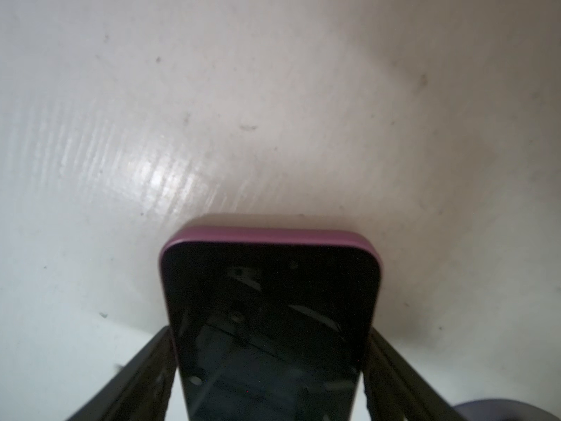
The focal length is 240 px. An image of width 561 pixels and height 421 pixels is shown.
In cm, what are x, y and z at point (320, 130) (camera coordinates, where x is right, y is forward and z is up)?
(1.2, 7.0, 2.2)

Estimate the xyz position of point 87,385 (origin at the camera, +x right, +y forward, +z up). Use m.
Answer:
(-0.086, 0.100, -0.073)

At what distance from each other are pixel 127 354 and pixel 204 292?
5.5 centimetres

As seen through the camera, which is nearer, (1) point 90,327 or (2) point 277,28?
(2) point 277,28

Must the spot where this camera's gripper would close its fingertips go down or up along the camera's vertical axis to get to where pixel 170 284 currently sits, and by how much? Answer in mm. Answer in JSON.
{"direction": "up", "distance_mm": 27}

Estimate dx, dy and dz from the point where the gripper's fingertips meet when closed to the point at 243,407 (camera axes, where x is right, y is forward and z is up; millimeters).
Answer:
(-9, 0, -25)

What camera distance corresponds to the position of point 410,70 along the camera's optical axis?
6.7 centimetres

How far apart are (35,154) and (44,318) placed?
6.2 cm

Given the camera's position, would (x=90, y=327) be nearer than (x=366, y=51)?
No

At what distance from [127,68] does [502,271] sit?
0.14 meters

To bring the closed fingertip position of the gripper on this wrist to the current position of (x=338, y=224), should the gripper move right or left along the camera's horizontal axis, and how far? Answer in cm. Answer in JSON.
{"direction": "right", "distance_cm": 2.6}

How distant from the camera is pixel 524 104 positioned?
0.236 feet

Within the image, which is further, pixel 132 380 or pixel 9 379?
pixel 9 379

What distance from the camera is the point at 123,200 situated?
0.240ft

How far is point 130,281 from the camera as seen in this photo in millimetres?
83

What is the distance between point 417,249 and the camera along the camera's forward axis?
86 mm

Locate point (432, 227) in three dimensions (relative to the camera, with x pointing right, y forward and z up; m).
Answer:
(0.051, 0.084, -0.005)

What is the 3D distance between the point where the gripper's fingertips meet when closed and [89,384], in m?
0.08

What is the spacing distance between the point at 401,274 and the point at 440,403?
0.116ft

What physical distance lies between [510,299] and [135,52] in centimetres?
14.9

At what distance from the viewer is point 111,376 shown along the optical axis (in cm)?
10.0

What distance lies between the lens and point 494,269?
0.09m

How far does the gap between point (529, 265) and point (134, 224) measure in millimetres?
140

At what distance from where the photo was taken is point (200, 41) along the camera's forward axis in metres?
0.06

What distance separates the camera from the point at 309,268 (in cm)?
7.3
